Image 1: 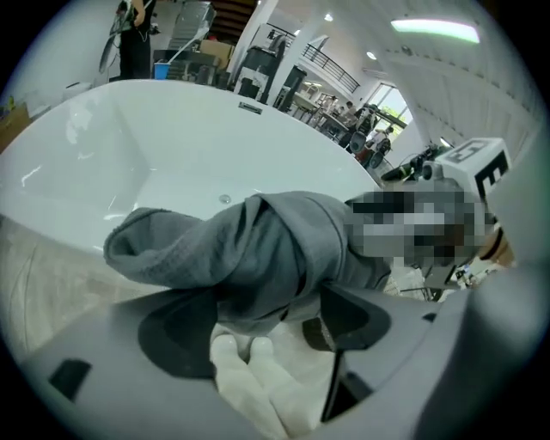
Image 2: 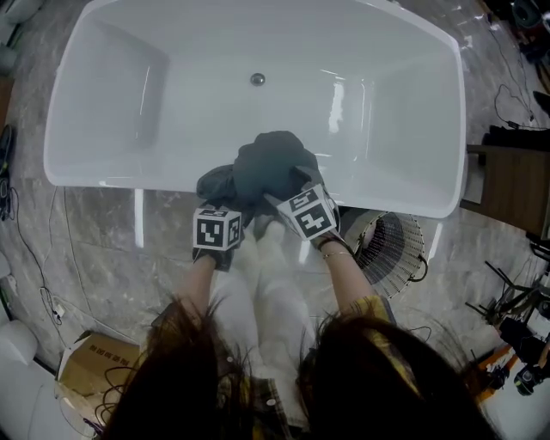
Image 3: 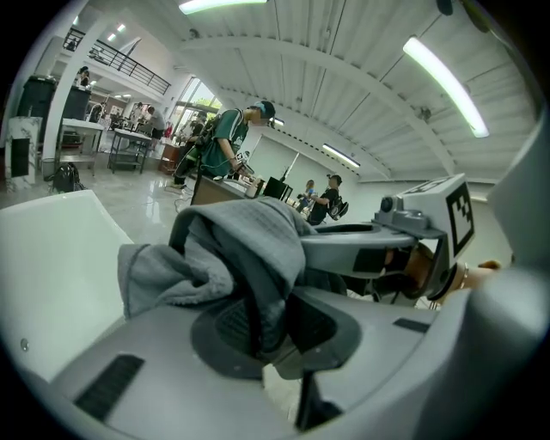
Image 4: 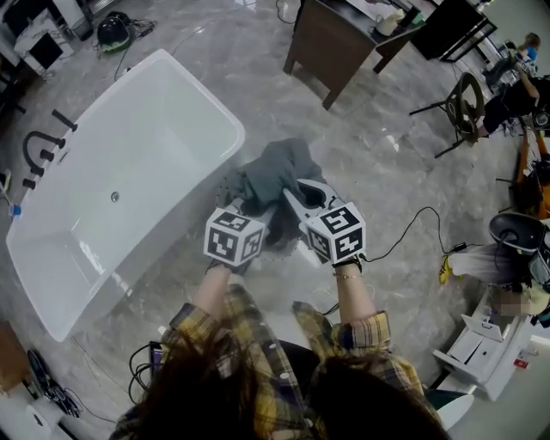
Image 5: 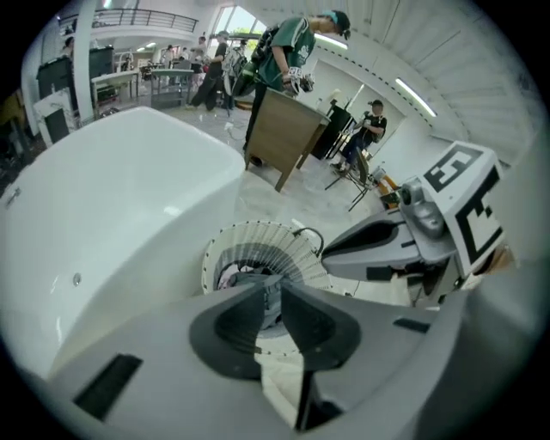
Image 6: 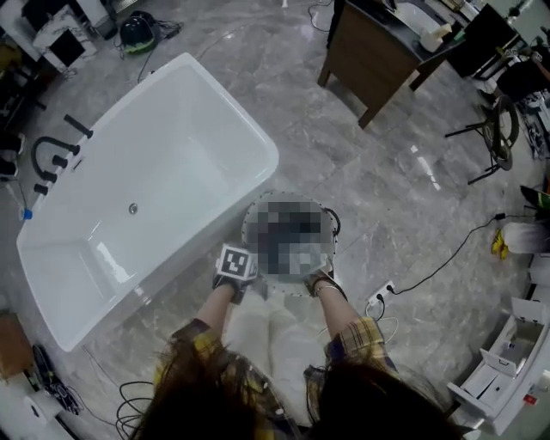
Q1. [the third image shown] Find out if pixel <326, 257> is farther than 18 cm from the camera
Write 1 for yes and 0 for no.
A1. 0

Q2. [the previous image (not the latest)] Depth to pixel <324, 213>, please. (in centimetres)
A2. 131.6

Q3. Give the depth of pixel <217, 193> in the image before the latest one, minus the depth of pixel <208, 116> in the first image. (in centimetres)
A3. -20.4

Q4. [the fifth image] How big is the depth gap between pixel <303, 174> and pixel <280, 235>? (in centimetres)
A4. 116.4

